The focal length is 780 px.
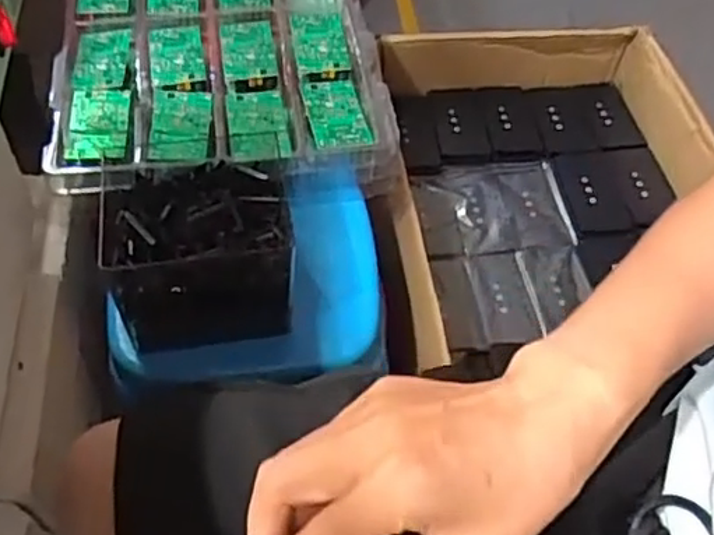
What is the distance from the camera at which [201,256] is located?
2.178 ft

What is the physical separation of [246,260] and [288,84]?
11.36 inches

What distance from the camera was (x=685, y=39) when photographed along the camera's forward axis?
158.6 cm

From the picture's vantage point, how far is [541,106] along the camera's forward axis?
1129mm

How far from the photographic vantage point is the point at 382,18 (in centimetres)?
184.6

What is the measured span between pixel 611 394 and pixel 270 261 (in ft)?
1.274

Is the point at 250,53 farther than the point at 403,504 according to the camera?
Yes

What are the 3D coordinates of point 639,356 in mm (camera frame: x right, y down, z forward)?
(121, 37, 343)

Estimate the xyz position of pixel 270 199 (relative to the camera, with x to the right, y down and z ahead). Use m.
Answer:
(-0.080, -0.064, 0.710)

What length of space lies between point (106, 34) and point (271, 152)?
0.861ft

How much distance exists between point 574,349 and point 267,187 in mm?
423

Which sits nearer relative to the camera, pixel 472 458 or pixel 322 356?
pixel 472 458

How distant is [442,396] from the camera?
12.98 inches

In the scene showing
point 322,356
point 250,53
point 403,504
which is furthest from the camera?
point 250,53

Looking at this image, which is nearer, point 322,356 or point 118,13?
point 322,356

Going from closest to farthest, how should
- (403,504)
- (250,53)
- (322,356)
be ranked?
(403,504) → (322,356) → (250,53)

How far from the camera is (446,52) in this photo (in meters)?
1.059

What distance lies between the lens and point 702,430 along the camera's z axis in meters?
0.440

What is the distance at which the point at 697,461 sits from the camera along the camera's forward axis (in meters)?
0.437

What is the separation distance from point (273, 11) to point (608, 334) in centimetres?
67.9

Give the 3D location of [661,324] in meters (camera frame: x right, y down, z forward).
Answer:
(0.135, 0.024, 0.354)

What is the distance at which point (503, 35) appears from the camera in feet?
3.512

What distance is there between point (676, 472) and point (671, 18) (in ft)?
4.654
